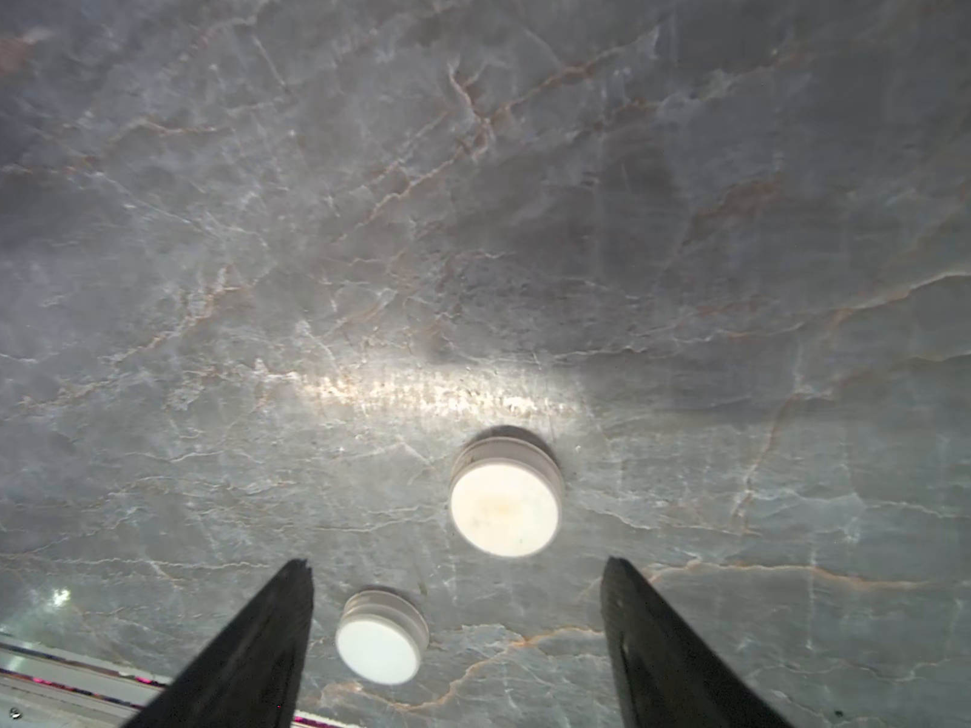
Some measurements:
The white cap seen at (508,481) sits 44 millimeters from the gripper's fingertips.
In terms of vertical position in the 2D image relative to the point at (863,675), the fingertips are further up.
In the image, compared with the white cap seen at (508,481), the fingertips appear lower.
